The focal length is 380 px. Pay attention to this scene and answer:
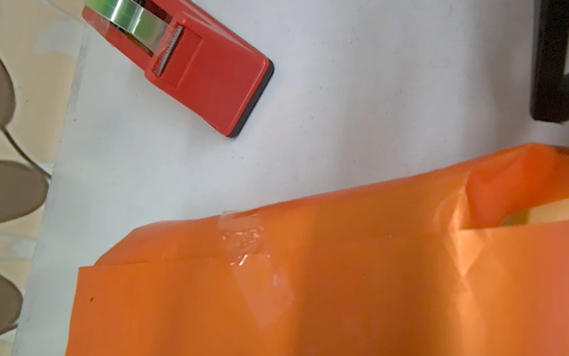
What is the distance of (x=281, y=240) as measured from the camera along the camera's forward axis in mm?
141

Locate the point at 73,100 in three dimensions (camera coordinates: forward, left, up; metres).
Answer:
(0.529, 0.239, 0.081)

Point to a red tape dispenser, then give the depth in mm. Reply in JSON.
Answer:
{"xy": [183, 50], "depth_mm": 261}

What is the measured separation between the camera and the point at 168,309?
0.174m

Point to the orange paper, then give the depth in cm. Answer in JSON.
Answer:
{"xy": [364, 317], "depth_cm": 10.9}

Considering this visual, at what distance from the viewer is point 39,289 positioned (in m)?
0.468

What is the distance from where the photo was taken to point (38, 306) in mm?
461

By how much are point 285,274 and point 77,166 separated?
0.412 m

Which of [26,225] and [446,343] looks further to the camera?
[26,225]

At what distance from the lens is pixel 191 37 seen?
260mm

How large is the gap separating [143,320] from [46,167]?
1.404ft

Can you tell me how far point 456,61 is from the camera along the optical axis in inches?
7.75

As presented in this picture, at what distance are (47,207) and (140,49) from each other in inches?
11.29

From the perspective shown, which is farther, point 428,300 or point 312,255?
point 312,255

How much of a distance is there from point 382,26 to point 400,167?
0.091 metres

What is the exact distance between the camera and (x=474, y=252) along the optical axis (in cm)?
9.0

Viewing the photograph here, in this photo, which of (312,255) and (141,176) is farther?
(141,176)

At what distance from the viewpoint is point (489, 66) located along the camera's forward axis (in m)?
0.183

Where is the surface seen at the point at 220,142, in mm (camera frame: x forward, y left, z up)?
(319, 45, 25)
